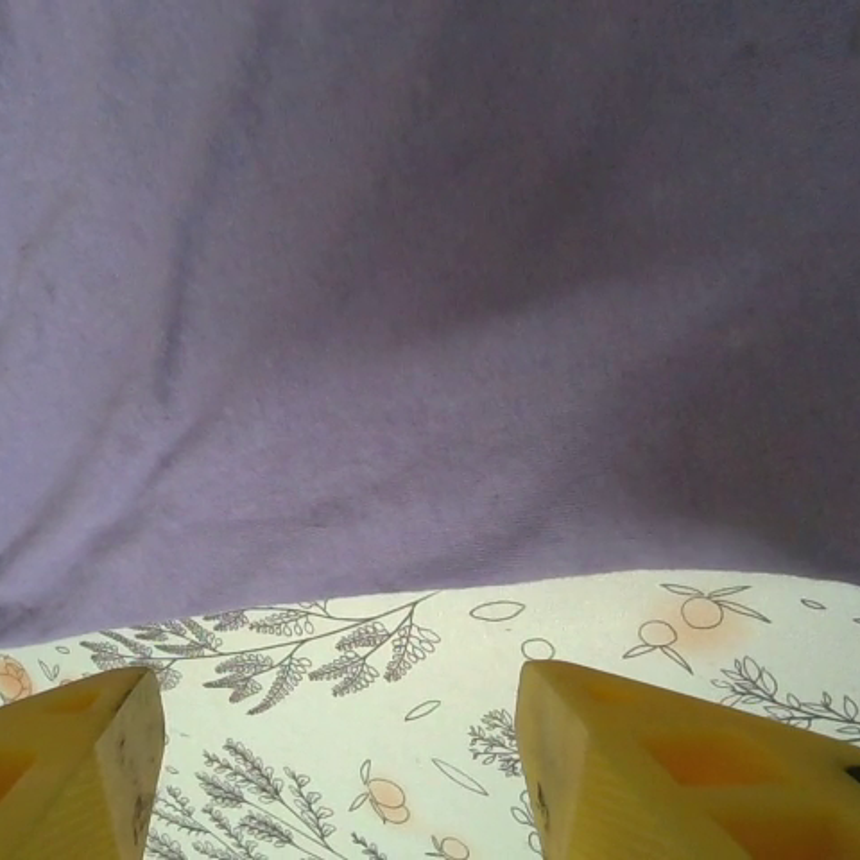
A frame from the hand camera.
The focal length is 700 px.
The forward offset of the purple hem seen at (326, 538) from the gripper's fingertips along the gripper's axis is 5.8 centimeters.
